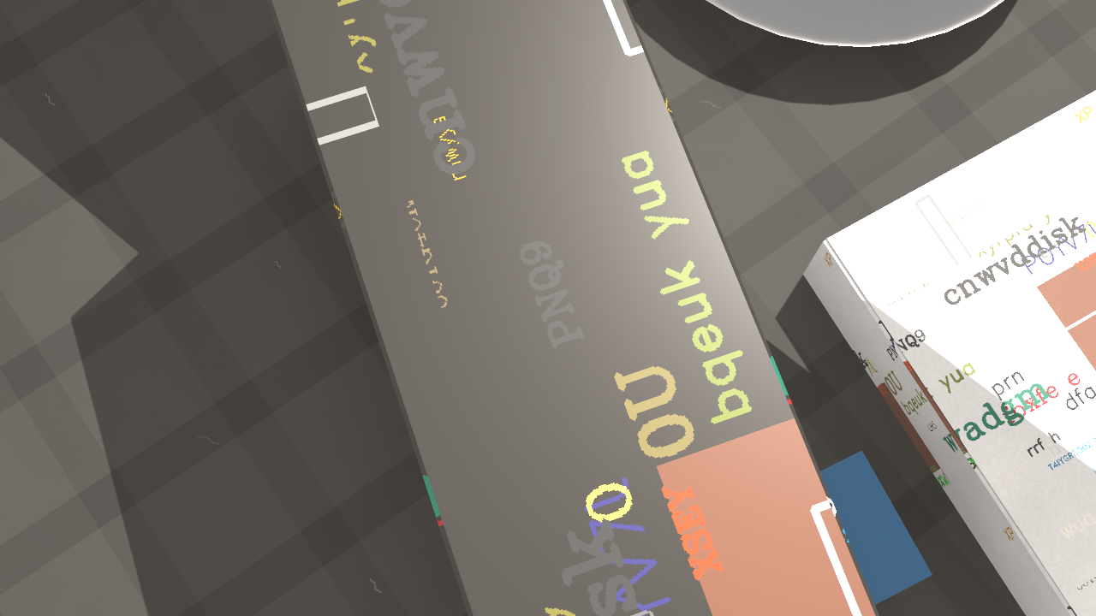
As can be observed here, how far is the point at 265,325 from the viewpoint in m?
0.39

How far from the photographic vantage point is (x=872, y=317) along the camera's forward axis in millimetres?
364

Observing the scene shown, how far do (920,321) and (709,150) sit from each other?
0.281 feet

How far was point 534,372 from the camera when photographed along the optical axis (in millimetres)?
228

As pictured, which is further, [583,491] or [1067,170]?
[1067,170]

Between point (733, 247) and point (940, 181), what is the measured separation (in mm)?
62

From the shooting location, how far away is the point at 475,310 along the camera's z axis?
231 millimetres

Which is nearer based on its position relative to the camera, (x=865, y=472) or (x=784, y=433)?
(x=784, y=433)

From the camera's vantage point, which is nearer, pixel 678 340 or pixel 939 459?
pixel 678 340

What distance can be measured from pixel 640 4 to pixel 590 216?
20.2 cm

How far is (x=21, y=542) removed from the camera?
1.219 ft

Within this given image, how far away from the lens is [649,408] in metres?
0.23

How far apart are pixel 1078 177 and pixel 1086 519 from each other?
9.5 centimetres

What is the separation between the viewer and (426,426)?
0.23 meters

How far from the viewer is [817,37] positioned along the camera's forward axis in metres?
0.40

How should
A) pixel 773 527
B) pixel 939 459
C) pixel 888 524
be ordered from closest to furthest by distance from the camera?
pixel 773 527
pixel 888 524
pixel 939 459

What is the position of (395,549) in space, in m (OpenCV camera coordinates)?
(-0.042, 0.067, 0.372)

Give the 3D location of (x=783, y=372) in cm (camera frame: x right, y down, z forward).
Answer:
(6.8, 1.9, 38.8)

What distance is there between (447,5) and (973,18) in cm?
21.0

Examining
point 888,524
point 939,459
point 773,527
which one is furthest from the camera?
point 939,459

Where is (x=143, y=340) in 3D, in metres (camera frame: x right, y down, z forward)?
(-0.116, 0.009, 0.389)

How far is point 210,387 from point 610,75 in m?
0.19

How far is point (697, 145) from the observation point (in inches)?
16.06
